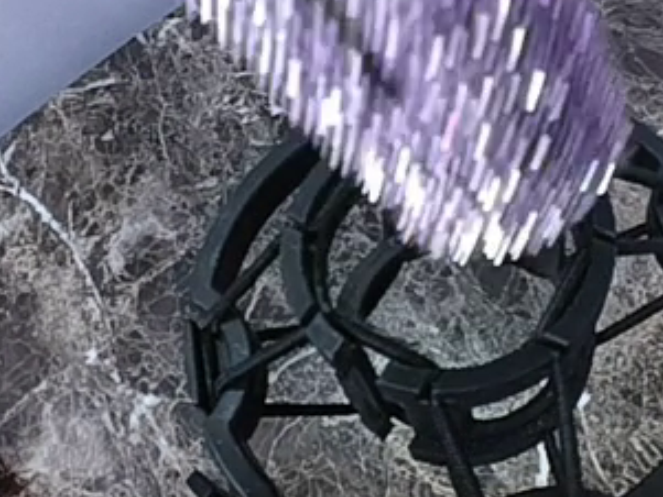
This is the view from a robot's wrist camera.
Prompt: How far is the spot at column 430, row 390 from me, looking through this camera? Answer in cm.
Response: 11.2 cm

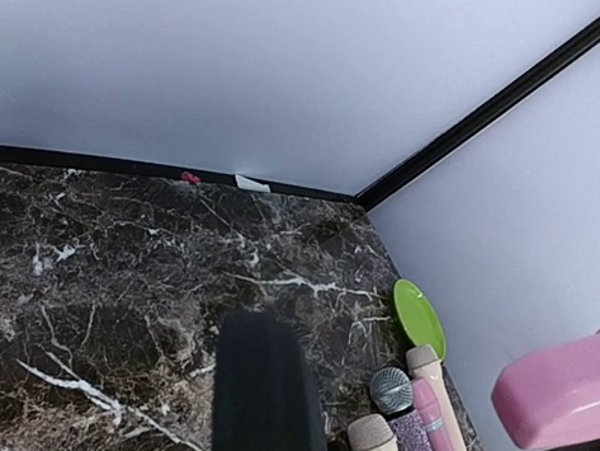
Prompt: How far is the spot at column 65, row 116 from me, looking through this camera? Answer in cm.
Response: 33.8 cm

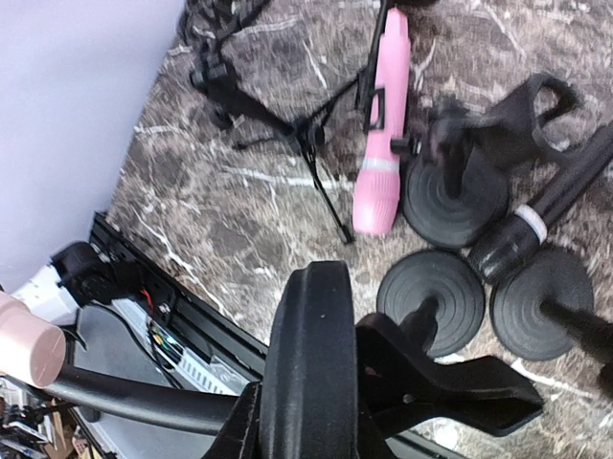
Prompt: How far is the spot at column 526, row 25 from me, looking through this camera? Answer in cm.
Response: 26.0 cm

